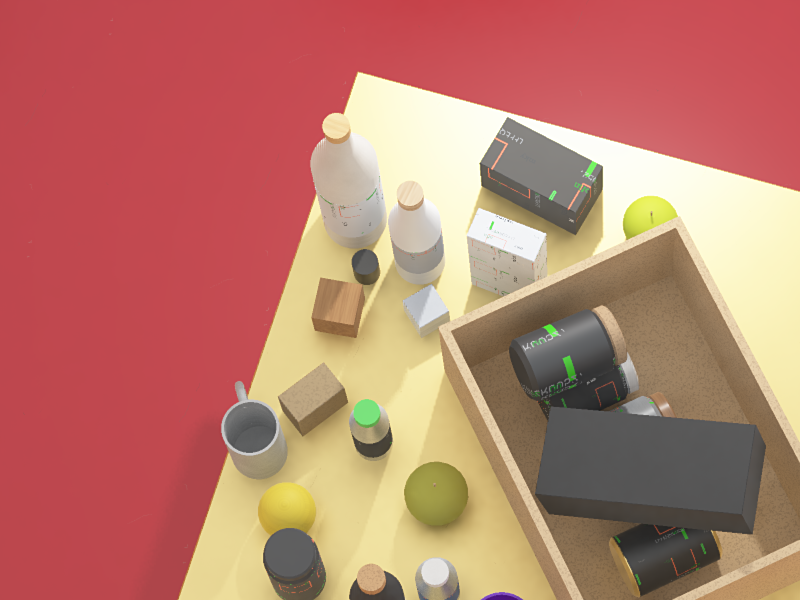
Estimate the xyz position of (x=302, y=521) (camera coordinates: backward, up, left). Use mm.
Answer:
(-3425, -251, 111)

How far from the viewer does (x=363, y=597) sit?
3.262m

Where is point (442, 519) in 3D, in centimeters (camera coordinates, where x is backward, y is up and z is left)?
(-342.5, -24.9, -4.8)

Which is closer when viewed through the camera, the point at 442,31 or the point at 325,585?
the point at 325,585

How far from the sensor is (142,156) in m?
4.301

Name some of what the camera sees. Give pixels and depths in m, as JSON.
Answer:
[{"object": "bottle", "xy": [371, 430], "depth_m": 3.400}, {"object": "can", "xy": [661, 555], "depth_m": 3.368}]

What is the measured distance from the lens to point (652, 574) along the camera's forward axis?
11.058 ft

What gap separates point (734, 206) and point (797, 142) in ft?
2.327

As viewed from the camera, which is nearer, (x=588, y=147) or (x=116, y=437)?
(x=588, y=147)

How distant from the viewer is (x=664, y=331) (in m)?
3.525

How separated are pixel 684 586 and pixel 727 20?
3.786 ft

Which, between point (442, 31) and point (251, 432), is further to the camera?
point (442, 31)

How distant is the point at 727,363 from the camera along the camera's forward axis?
3450 millimetres

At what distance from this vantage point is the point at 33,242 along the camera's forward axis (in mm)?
4269

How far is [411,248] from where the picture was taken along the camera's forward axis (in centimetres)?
344.0

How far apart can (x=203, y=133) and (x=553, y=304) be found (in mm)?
1004

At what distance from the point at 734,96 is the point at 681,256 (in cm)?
89.3

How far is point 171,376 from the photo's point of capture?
4196 mm
